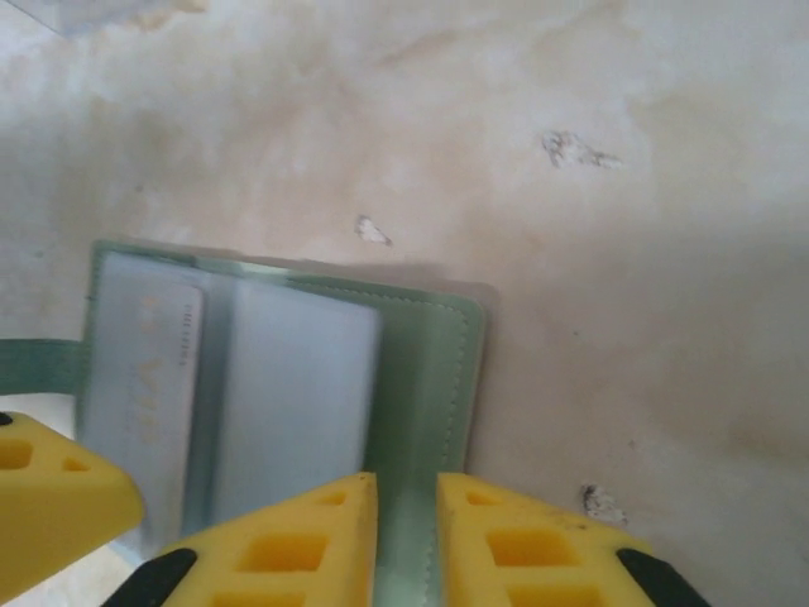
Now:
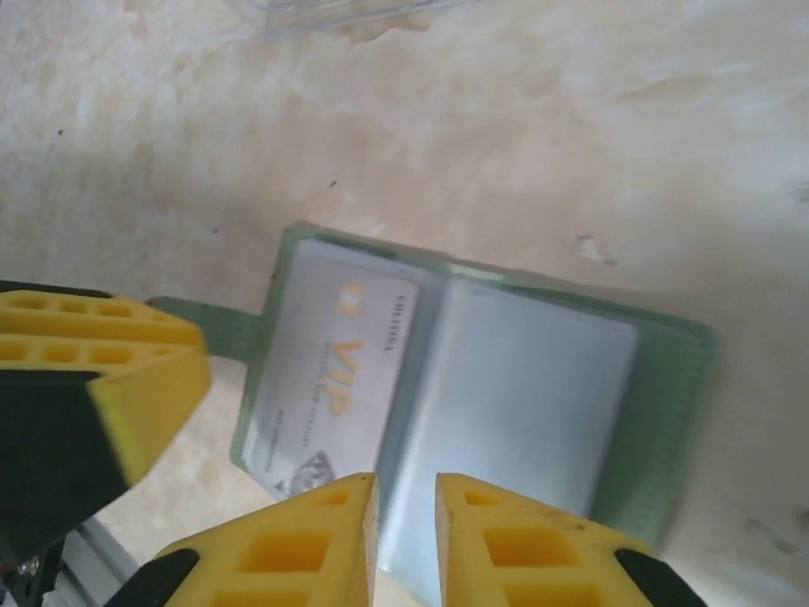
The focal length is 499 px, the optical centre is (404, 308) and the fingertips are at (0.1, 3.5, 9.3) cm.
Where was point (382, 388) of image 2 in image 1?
[180, 408]
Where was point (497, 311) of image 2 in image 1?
[278, 310]
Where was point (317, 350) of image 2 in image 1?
[124, 374]
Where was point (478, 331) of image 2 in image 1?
[263, 334]
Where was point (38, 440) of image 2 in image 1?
out of view
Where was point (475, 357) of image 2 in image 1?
[263, 362]
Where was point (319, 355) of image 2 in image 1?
[126, 379]
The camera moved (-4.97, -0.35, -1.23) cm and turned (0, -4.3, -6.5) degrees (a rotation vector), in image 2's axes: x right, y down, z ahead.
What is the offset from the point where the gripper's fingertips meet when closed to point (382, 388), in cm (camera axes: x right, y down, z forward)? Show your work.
Match in image 1: (180, 408)
Lens distortion: small
With the camera's turn undone = (180, 408) rotated by (0, 4.3, 6.5) degrees = (214, 382)
Disparity in x = 214 − 382 = -168 px
Pixels from centre = 214 − 404 = -190 px
Depth = (focal length × move right − pixels from centre × move ahead) / disparity = (499 × (-4.97) − (-190) × (-1.23)) / (-168) = (-2480.03 − 233.7) / (-168) = -2713.73 / (-168) = 16.2 cm
Right of the camera = (x − centre x) × depth / focal length = (382 − 404) × 16.2 / 499 = -0.7 cm
Down from the camera = (y − centre y) × depth / focal length = (388 − 308) × 16.2 / 499 = 2.6 cm
From the fingertips = (right, down, depth) − fingertips = (-0.7, 2.6, 16.2) − (0.1, 3.5, 9.3) = (-0.8, -0.9, 6.9) cm
Would the fingertips close on that exact spot? no
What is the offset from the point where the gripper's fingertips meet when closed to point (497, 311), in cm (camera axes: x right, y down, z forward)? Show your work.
Match in image 1: (278, 310)
Lens distortion: small
With the camera's turn undone = (278, 310) rotated by (0, 4.3, 6.5) degrees = (318, 298)
Disparity in x = 318 − 497 = -179 px
Pixels from centre = 318 − 404 = -86 px
Depth = (focal length × move right − pixels from centre × move ahead) / disparity = (499 × (-4.97) − (-86) × (-1.23)) / (-179) = (-2480.03 − 105.78) / (-179) = -2585.81 / (-179) = 14.4 cm
Right of the camera = (x − centre x) × depth / focal length = (497 − 404) × 14.4 / 499 = 2.7 cm
Down from the camera = (y − centre y) × depth / focal length = (311 − 308) × 14.4 / 499 = 0.1 cm
From the fingertips = (right, down, depth) − fingertips = (2.7, 0.1, 14.4) − (0.1, 3.5, 9.3) = (2.6, -3.4, 5.1) cm
Would the fingertips close on that exact spot? no
